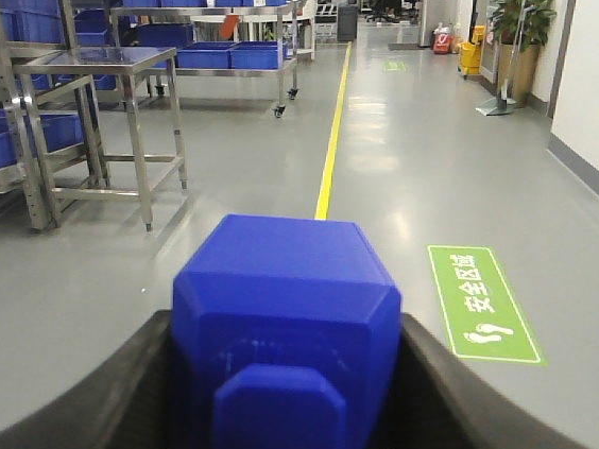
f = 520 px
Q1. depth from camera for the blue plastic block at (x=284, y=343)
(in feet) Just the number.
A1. 0.3

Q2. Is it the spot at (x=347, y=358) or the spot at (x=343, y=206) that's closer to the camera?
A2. spot at (x=347, y=358)

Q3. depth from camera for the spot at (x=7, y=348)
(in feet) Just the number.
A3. 5.6

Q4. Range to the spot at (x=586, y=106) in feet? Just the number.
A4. 9.9

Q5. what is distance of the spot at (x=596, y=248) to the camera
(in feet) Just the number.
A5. 7.5

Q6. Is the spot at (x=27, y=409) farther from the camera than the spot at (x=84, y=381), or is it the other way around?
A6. spot at (x=27, y=409)

